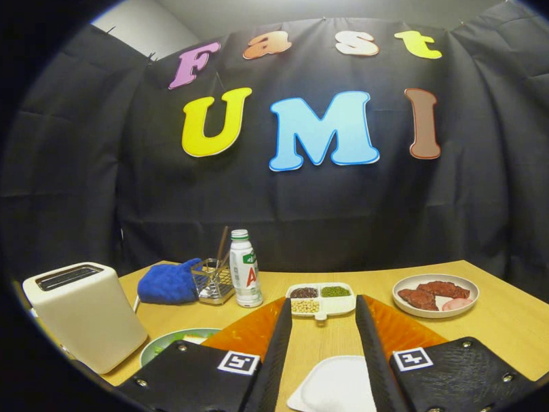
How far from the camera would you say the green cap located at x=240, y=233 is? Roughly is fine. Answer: About 0.47 meters.
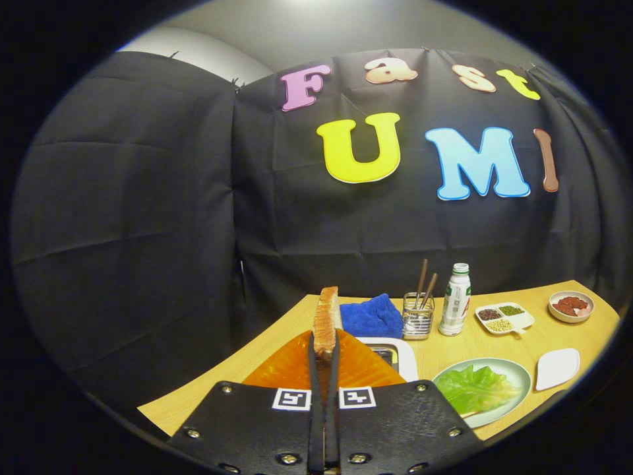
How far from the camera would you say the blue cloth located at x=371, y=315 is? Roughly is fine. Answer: About 0.48 meters.
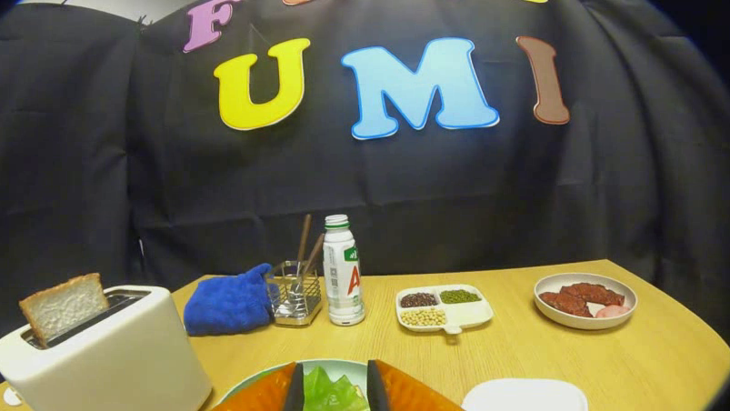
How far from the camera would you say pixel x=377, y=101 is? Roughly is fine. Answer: About 0.68 meters.
